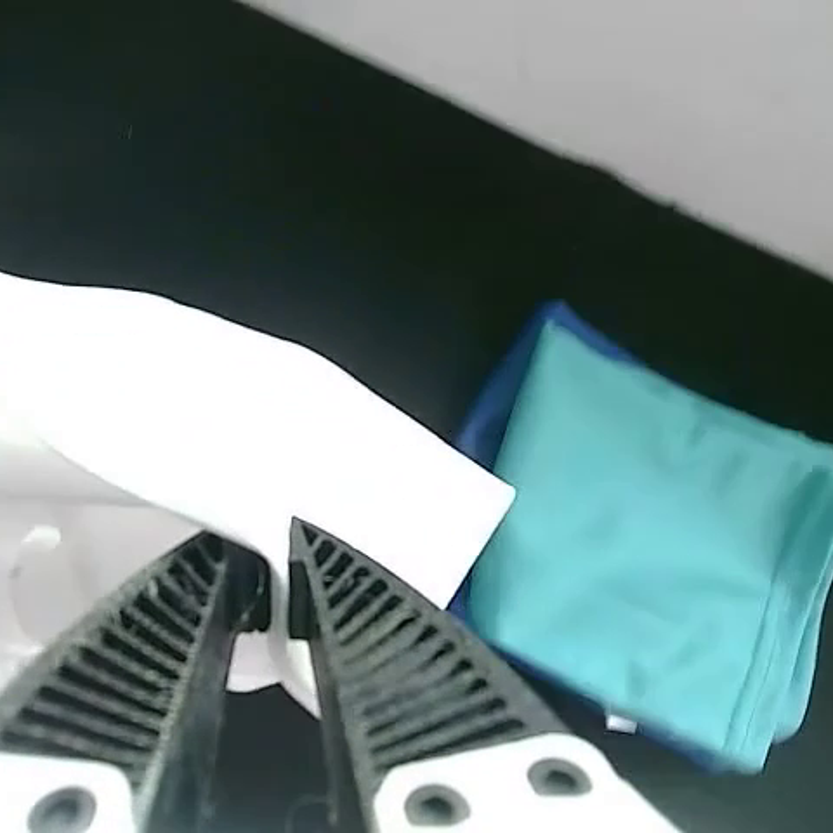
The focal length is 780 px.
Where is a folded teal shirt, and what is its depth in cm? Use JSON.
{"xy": [641, 523], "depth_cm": 35.1}
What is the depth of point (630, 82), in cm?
38.0
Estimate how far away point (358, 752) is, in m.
0.083
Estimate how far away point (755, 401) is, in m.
0.435
